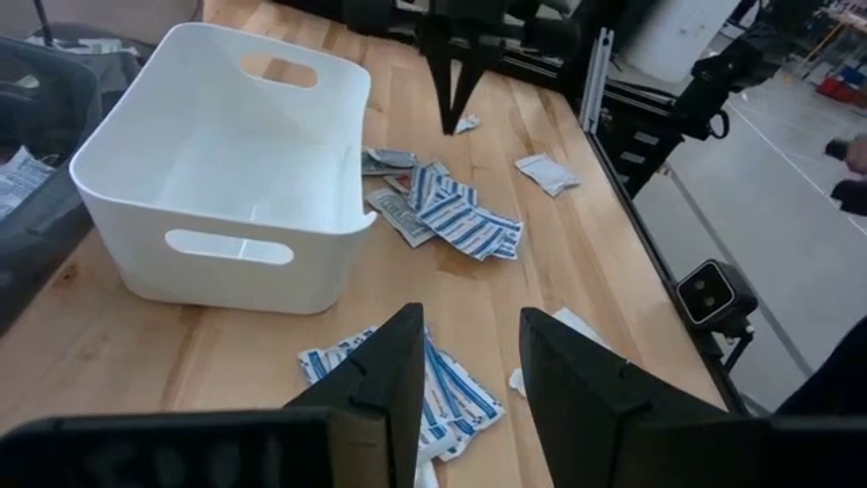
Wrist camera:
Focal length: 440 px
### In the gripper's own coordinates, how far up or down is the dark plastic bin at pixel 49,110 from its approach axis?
4.4 centimetres up

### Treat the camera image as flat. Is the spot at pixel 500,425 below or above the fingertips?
Below

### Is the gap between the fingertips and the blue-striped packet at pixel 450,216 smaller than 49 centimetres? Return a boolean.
True

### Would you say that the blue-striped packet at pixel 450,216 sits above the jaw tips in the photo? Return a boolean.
True

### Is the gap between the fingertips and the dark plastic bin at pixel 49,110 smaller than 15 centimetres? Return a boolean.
False

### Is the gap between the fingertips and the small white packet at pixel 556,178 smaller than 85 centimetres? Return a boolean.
True

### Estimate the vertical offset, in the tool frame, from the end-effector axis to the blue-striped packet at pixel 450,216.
4.5 centimetres down

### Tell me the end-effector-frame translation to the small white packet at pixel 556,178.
12.0 centimetres right, 3.7 centimetres down, 38.5 centimetres forward

